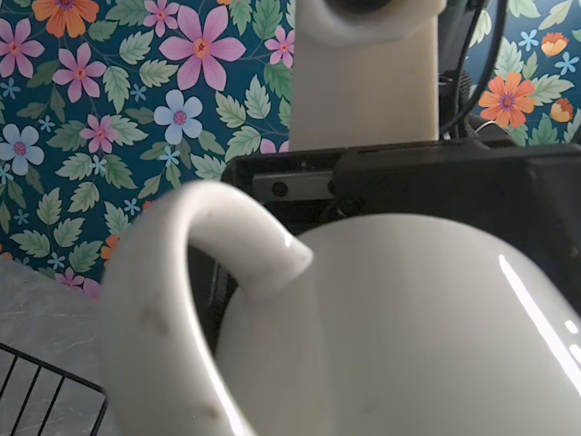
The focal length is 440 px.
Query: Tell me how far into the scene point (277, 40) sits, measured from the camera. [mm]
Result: It's 726 mm away.
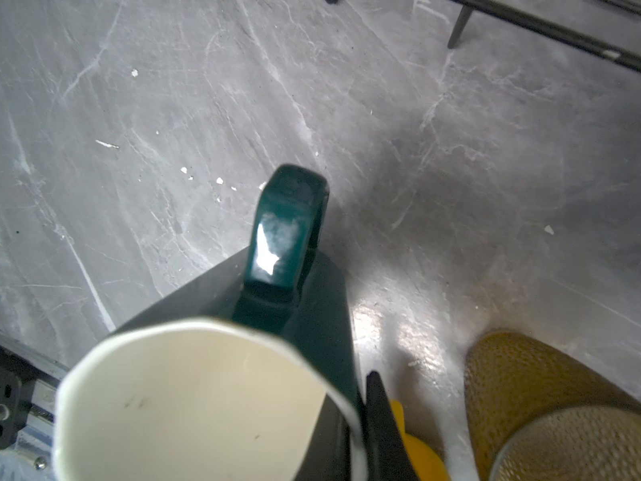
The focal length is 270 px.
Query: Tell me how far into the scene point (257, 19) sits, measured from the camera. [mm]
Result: It's 173 mm away.
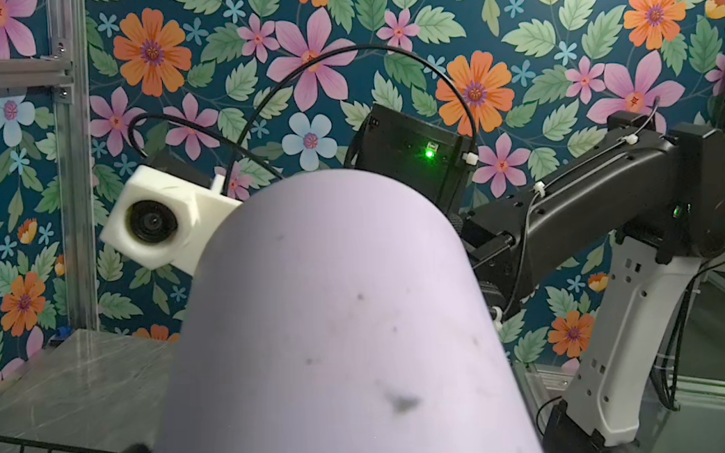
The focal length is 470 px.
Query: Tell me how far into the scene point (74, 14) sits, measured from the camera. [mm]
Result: It's 708 mm away.
